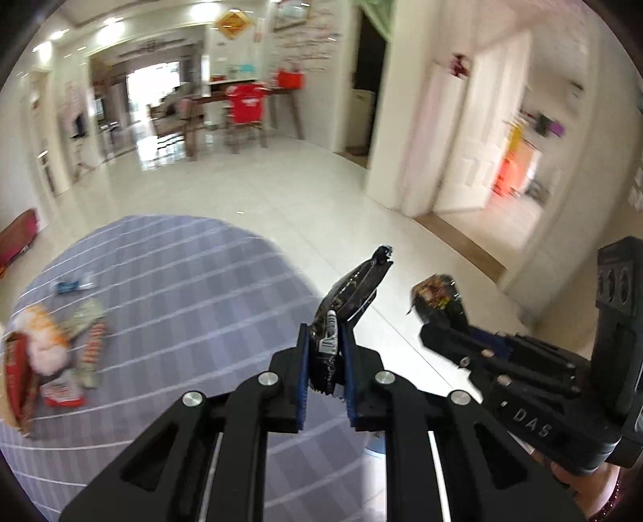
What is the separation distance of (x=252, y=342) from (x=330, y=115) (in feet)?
9.02

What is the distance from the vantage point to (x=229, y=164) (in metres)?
2.19

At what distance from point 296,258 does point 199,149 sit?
2.43 m

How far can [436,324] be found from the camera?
0.14 m

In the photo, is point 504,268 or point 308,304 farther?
point 504,268

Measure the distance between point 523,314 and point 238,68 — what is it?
15.754 ft

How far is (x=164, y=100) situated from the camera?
10.933 feet

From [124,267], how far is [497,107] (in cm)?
225.4

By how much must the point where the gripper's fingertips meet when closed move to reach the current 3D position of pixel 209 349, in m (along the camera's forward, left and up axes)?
(0.057, 0.097, -0.035)

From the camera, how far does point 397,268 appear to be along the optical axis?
1.31 meters

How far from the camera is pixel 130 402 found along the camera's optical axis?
0.439ft

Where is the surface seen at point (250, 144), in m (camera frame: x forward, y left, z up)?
(2.686, 0.901, 1.526)

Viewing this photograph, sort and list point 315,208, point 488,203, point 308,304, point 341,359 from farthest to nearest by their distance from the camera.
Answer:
point 488,203, point 315,208, point 308,304, point 341,359

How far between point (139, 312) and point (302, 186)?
6.034 feet

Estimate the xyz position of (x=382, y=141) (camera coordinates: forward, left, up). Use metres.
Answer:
(1.526, -0.414, 0.880)

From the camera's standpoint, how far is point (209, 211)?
62.42 inches

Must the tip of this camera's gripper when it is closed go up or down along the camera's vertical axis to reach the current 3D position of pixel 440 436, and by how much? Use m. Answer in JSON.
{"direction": "down", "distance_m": 0.018}

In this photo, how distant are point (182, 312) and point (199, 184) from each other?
6.773 ft

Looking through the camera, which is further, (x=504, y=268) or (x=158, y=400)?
(x=504, y=268)

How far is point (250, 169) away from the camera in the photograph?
6.986ft

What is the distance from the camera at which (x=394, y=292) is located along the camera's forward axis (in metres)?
1.19

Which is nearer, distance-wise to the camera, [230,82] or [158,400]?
[158,400]

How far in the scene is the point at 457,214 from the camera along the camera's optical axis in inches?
73.36

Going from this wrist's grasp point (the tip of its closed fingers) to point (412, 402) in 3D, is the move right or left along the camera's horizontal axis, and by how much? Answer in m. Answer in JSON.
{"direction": "right", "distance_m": 0.027}

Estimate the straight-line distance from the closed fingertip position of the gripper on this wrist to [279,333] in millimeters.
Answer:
89

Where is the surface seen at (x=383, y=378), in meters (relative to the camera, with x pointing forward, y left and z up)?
(0.075, -0.020, -0.037)

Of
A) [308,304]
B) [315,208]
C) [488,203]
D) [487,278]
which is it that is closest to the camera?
[308,304]
